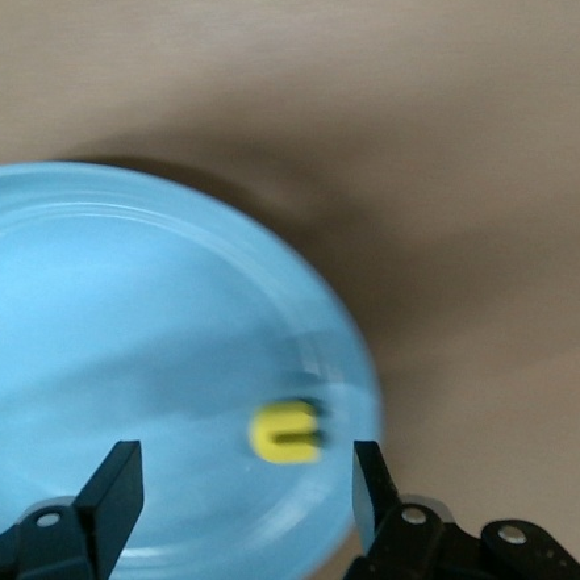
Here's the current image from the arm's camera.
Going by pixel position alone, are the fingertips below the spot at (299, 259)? Yes
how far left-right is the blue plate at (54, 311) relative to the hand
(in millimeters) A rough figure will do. 69 mm left
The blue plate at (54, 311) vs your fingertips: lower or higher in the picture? Higher
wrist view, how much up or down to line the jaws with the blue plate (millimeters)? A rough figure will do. 46 mm up
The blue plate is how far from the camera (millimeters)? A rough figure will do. Roughly 179 mm
